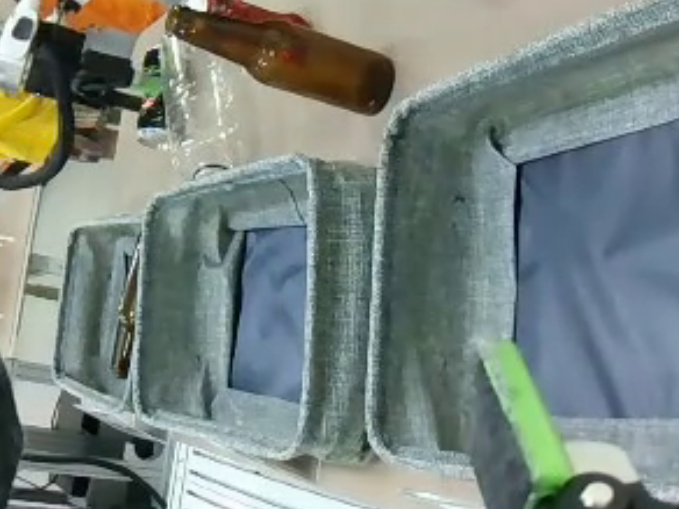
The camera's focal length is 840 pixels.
Ranking the point at x=633, y=184 and the point at x=661, y=40 by depth, the farther comes out as the point at x=633, y=184.
In this photo, of the point at x=422, y=314 and the point at x=673, y=217, the more distant one is the point at x=422, y=314.
Between the point at x=317, y=347 and the point at x=189, y=56, the object deeper in the scene is the point at x=189, y=56.
The depth at the point at x=194, y=282 is 32.9 inches.
The estimated distance from the point at x=673, y=217 to the point at x=189, y=56 is 31.2 inches.
